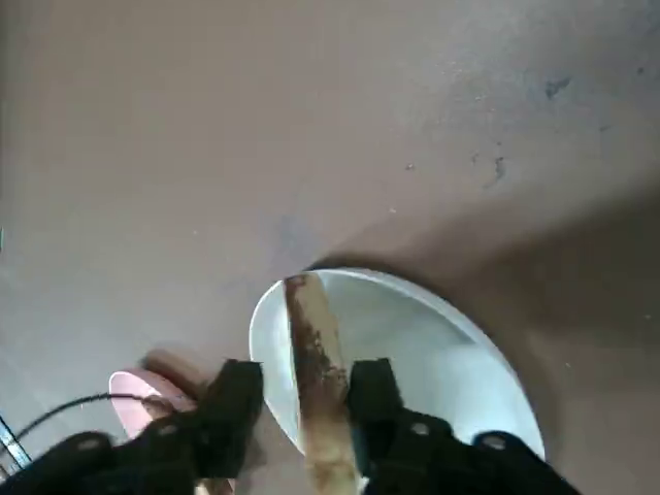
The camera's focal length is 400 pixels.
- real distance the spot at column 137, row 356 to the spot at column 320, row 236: 34.2 cm
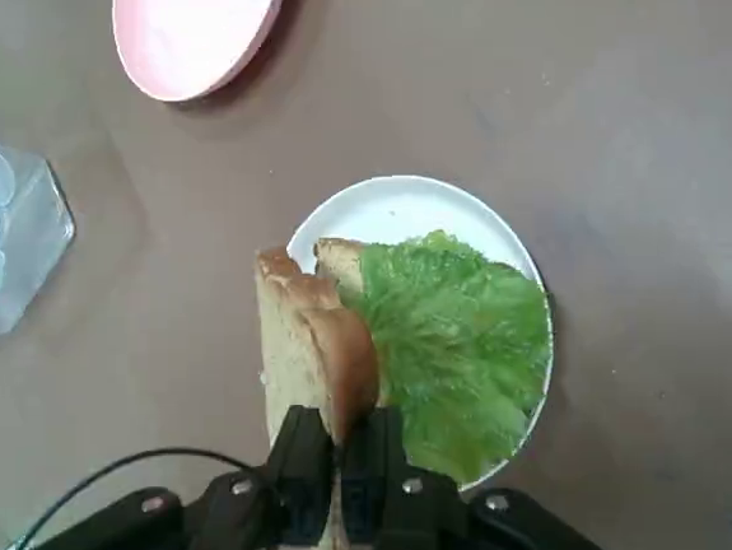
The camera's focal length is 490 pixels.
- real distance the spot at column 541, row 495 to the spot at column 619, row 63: 22.5 cm
